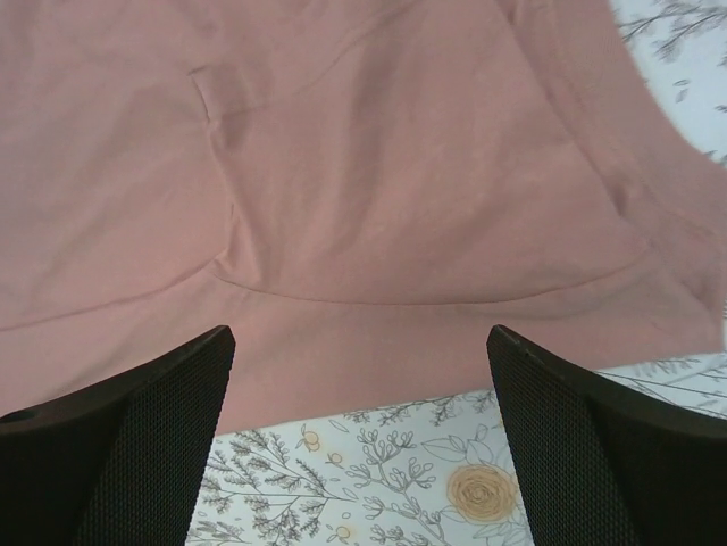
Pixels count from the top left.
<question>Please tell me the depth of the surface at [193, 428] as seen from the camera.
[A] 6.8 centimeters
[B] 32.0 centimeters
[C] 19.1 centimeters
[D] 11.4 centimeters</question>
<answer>[D]</answer>
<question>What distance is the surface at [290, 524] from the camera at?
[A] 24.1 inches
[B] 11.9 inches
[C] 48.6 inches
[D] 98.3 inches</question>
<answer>[B]</answer>
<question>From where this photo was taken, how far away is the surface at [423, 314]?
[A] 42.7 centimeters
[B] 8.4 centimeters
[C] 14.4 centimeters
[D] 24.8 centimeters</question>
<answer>[D]</answer>
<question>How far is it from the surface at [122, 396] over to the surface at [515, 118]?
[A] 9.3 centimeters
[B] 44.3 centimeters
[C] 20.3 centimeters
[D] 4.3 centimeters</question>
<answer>[C]</answer>
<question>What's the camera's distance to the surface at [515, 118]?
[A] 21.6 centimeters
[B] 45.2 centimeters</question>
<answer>[A]</answer>
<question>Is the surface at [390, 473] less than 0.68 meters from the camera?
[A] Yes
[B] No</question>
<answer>[A]</answer>
